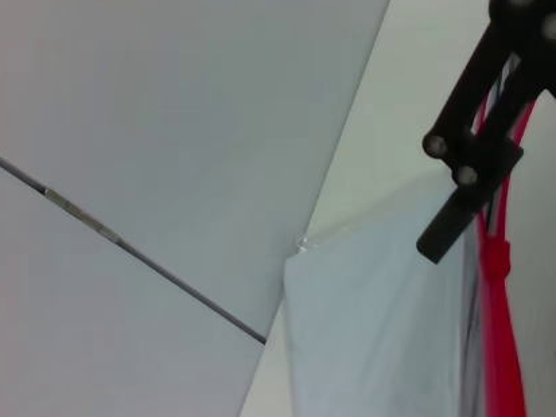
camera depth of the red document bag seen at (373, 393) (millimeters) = 397
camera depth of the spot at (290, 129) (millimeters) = 480
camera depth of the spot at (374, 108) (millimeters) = 511
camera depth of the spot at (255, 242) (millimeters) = 459
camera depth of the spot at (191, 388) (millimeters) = 423
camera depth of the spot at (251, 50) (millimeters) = 454
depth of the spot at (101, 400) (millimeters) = 382
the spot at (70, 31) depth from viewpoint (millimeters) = 367
